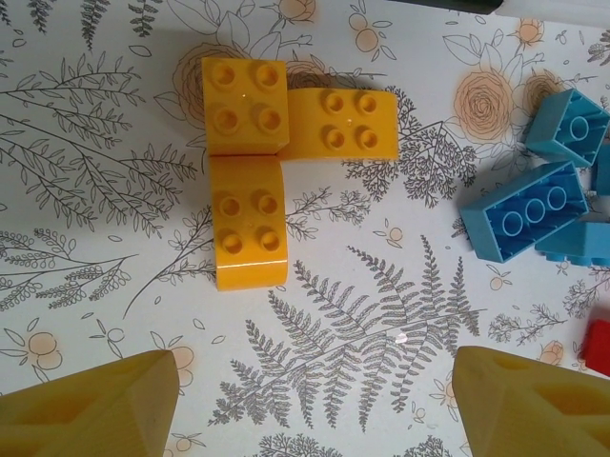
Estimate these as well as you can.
if the hand moves 20 centimetres straight ahead, does it still fall short of the blue lego at pixel <532, 207>
Answer yes or no. No
What is the depth gap between the gripper fingertips and the orange-yellow brick at pixel <244, 90>, along the approach direction only? Approx. 7.8 centimetres
Sideways adjustment for the orange-yellow brick at pixel <244, 90>? 2.6 centimetres to the left
In this picture, the orange-yellow lego at pixel <249, 214> is left of the gripper or right? Left
Side offset from my fingertips to the blue lego at pixel <532, 207>? 12.1 centimetres to the right
Along the tool's pointing axis, how far past the tip is the orange-yellow lego at pixel <249, 214>? Approx. 7.8 centimetres
